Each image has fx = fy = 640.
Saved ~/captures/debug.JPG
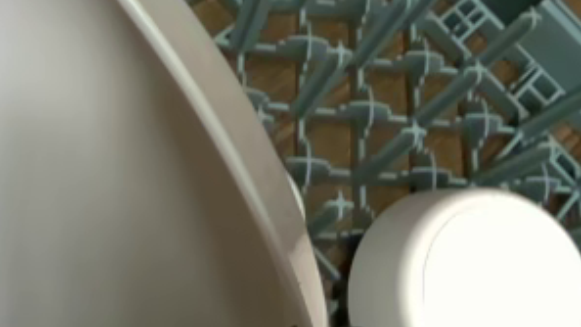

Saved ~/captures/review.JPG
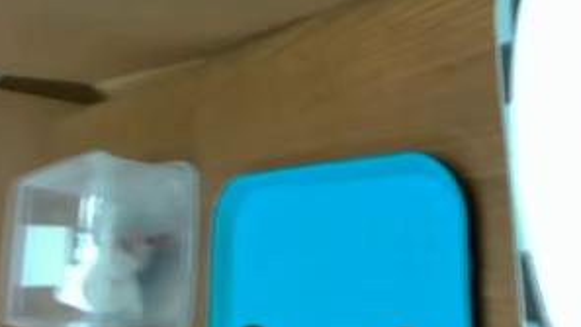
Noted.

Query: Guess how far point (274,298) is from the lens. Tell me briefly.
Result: Depth: 56.3 cm.
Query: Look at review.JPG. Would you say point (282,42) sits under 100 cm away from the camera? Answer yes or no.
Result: Yes
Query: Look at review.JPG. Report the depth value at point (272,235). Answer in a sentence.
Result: Its depth is about 57.2 cm.
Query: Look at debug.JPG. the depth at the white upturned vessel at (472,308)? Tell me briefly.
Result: Approximately 28.0 cm.
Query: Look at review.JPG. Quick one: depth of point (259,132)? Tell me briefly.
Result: 61.1 cm, roughly.
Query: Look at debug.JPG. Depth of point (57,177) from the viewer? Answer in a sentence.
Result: It's 10.9 cm away.
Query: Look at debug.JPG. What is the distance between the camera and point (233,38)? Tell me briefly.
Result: 36.0 cm or so.
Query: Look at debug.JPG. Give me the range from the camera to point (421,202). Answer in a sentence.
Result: It's about 30.6 cm away.
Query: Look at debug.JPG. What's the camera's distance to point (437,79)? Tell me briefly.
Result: Depth: 40.3 cm.
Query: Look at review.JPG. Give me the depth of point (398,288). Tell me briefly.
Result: 45.1 cm.
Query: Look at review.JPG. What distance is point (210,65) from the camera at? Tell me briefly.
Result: Close to 69.9 cm.
